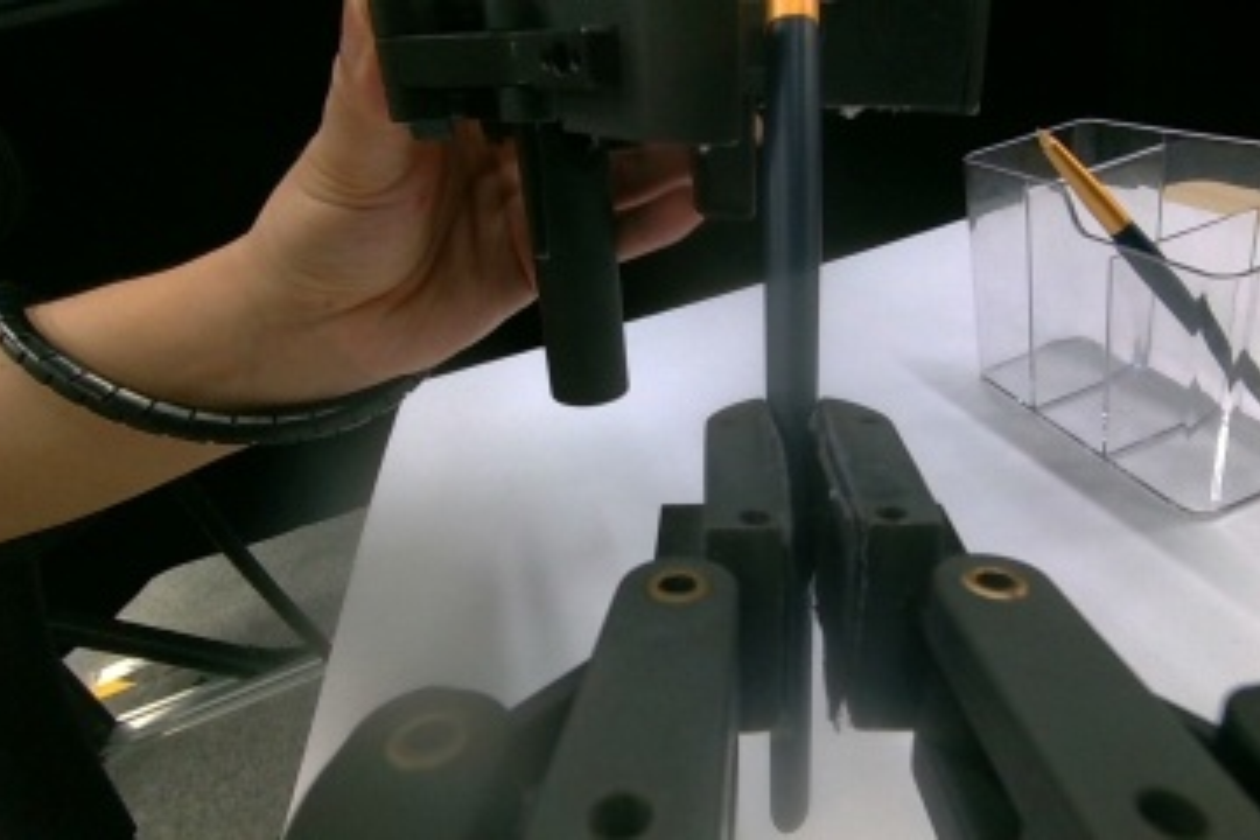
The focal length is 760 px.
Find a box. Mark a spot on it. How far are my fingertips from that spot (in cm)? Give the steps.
Where the fingertips would meet: pixel (787, 463), depth ≈ 11.2 cm
Box: pixel (1177, 348), depth ≈ 22.4 cm
Forward = object depth - fingertip depth = 22.4 - 11.2 = 11.2 cm
Right of the fingertips ≈ 12.5 cm
Down from the fingertips ≈ -2.7 cm
Straight-line distance = √(forward² + right² + down²) = √(11.2² + 12.5² + (-2.7)²) = 17.0 cm
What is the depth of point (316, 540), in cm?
167.1
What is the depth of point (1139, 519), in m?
0.250
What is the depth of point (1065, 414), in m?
0.291
